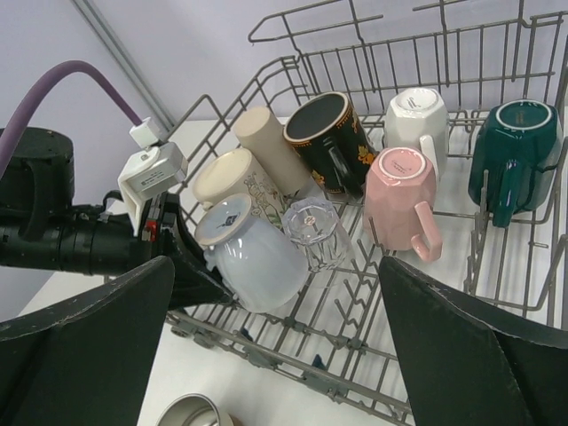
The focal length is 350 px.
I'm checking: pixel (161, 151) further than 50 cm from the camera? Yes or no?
No.
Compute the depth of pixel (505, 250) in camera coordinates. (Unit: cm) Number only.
39.9
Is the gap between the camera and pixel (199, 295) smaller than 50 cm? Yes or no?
Yes.
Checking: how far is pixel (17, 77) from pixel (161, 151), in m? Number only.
0.646
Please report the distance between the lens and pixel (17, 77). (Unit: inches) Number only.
27.4
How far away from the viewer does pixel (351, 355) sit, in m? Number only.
0.376
